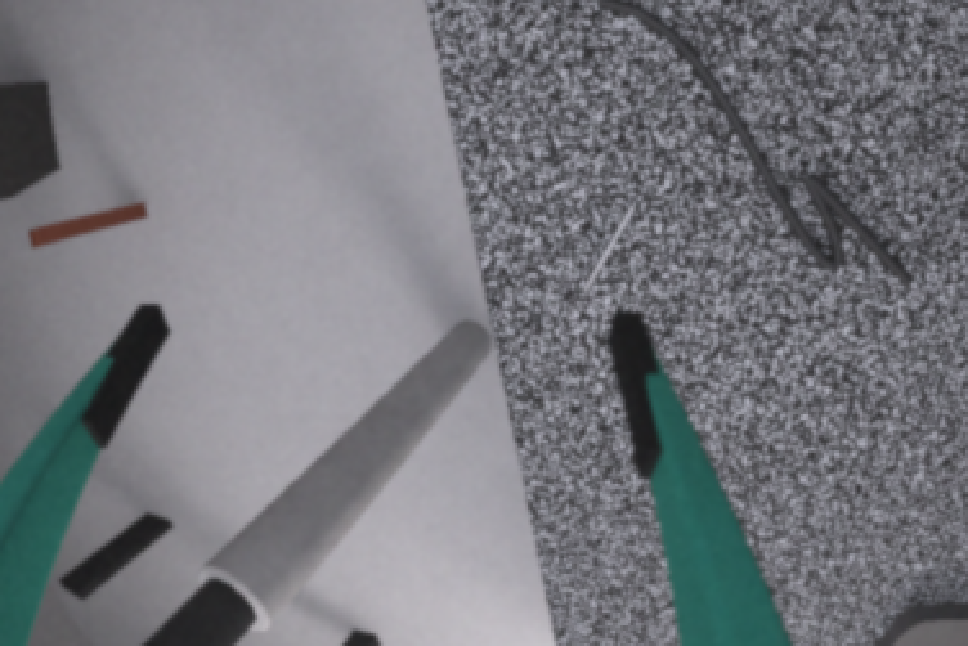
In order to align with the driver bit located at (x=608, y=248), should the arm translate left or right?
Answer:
right
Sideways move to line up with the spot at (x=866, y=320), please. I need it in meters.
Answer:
right 0.218 meters
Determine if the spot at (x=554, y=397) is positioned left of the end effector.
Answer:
nope
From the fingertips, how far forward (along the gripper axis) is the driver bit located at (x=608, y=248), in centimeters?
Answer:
approximately 12.8 centimeters
